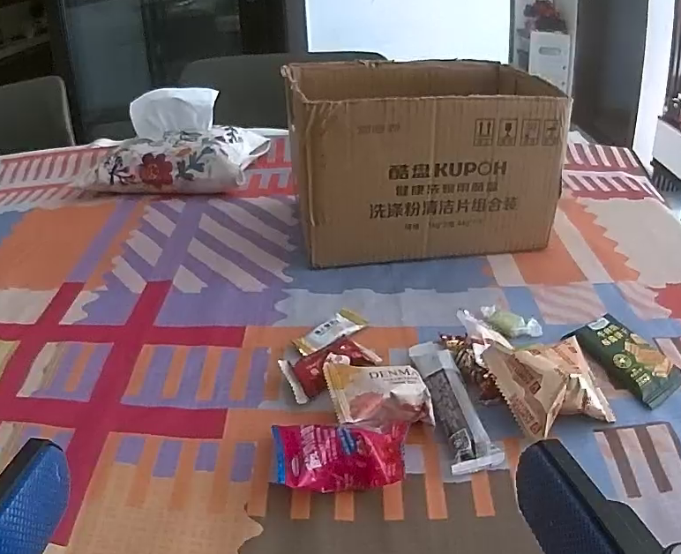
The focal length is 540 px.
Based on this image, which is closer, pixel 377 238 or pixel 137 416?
pixel 137 416

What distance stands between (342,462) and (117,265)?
0.318 meters

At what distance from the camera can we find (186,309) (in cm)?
42.5

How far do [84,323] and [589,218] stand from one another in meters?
0.515

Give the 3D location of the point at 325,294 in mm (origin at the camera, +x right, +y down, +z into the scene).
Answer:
(-12, 14, 441)

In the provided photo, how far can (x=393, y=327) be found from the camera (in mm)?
402

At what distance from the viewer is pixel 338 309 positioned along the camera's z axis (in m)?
0.422

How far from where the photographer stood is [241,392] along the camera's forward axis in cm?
34.6

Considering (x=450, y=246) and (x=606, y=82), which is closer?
(x=450, y=246)

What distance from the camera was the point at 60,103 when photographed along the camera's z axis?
916 mm

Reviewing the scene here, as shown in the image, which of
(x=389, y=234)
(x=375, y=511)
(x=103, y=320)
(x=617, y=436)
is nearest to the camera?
(x=375, y=511)

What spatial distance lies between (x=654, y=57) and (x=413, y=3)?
166.4cm

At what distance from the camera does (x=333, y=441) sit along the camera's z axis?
27.5 centimetres

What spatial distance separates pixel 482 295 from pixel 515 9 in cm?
384.7

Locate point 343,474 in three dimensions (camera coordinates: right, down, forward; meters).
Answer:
(0.003, 0.104, 0.273)

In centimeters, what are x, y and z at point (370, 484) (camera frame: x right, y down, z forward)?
(1.7, 10.9, 27.2)

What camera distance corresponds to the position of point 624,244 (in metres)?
0.505

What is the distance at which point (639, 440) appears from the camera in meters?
0.296

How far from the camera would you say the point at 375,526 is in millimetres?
261

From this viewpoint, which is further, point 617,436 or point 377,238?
point 377,238

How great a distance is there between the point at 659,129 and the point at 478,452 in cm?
260.9

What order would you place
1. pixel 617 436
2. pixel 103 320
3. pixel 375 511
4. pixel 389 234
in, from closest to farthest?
1. pixel 375 511
2. pixel 617 436
3. pixel 103 320
4. pixel 389 234

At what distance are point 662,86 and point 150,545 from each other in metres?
2.837
